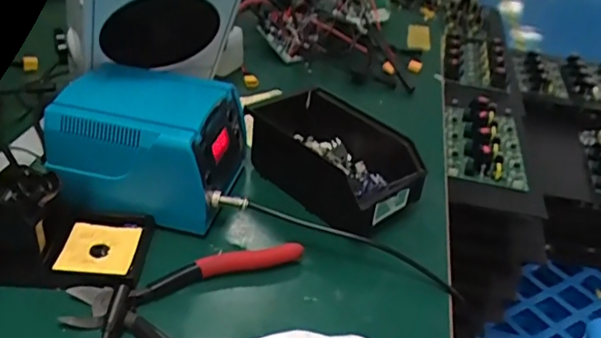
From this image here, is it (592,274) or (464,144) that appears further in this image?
(592,274)

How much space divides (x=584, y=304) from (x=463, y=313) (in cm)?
55.5

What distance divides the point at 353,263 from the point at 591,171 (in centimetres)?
147.2

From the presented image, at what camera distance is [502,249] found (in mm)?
1034

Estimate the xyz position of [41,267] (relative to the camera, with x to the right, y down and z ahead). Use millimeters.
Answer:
(-194, 74, 419)

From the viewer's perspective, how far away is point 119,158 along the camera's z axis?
0.463m

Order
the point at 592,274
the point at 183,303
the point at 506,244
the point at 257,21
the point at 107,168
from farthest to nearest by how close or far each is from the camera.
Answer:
the point at 592,274, the point at 506,244, the point at 257,21, the point at 107,168, the point at 183,303

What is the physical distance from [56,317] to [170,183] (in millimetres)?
132

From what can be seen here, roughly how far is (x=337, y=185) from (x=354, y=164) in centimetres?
10.9

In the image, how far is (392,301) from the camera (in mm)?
467

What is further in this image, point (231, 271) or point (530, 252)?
point (530, 252)

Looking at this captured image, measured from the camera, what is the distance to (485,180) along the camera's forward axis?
105.6 cm

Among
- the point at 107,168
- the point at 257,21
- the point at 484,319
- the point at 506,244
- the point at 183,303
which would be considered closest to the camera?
the point at 183,303

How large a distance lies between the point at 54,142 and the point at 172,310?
0.582ft

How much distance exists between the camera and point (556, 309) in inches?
57.59

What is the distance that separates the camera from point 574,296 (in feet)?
4.981

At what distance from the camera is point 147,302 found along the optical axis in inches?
16.41

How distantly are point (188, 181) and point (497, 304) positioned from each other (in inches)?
34.46

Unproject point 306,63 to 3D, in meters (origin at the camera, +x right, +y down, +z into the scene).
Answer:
(0.009, -0.155, 0.821)

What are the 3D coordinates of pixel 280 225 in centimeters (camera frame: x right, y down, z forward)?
(-1.7, 5.0, 49.4)

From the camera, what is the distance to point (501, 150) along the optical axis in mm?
1173

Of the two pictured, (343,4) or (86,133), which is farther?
(343,4)

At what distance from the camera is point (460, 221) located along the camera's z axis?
3.336 feet
